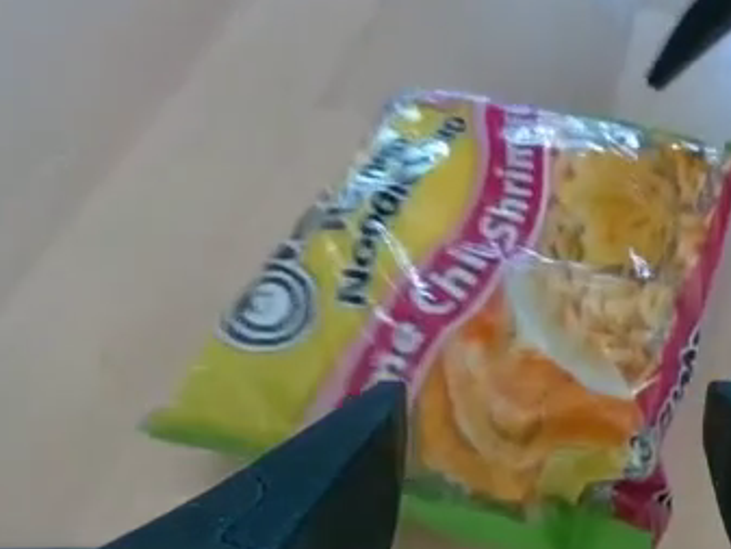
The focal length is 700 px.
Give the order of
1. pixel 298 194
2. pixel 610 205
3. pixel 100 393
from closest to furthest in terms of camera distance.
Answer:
pixel 610 205 < pixel 100 393 < pixel 298 194

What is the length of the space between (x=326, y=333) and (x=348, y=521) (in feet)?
0.269

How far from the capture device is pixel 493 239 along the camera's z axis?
6.43 inches

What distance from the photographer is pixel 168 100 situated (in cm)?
24.9

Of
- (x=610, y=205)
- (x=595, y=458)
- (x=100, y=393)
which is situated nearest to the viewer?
(x=595, y=458)

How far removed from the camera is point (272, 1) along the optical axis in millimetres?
275

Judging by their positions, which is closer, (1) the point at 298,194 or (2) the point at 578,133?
(2) the point at 578,133

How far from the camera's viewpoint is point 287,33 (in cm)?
26.6

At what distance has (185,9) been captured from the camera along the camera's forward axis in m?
0.274

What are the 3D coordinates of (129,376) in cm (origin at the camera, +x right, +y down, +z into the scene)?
(-6.0, 2.7, 19.5)

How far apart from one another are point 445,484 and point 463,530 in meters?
0.011

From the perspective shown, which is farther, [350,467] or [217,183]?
[217,183]

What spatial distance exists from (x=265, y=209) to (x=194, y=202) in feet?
0.071

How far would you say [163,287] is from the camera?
210mm

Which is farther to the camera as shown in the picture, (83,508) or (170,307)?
(170,307)

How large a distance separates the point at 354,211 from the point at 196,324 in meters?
0.059

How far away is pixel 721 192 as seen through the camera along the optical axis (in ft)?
0.559

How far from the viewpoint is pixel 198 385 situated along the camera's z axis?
16.1 centimetres

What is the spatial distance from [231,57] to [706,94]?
0.564 ft

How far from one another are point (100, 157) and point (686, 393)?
191 millimetres

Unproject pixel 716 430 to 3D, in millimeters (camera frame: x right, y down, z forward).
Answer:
(50, 23, 94)

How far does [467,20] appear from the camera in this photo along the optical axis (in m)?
0.267

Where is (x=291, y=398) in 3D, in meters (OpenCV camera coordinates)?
(-0.015, 0.026, 0.153)
